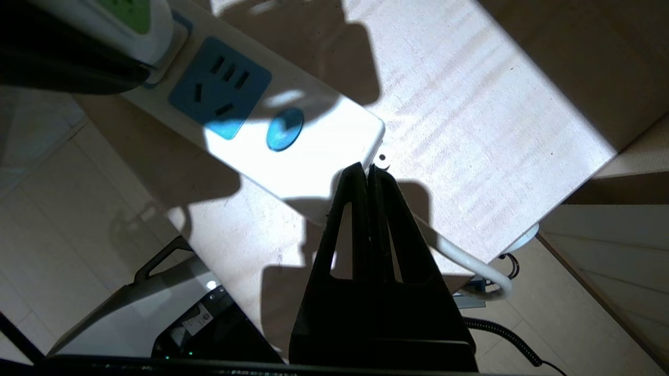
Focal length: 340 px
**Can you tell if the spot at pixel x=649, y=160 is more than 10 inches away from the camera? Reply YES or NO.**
NO.

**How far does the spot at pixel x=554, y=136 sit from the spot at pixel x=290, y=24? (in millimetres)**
Straight line: 149 millimetres.

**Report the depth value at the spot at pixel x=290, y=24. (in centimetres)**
Looks like 18.0 centimetres.

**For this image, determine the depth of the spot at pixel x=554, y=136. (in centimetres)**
Around 17.1 centimetres.

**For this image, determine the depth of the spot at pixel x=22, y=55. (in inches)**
The camera is 2.9 inches from the spot at pixel x=22, y=55.

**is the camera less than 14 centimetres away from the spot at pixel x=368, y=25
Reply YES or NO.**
NO.

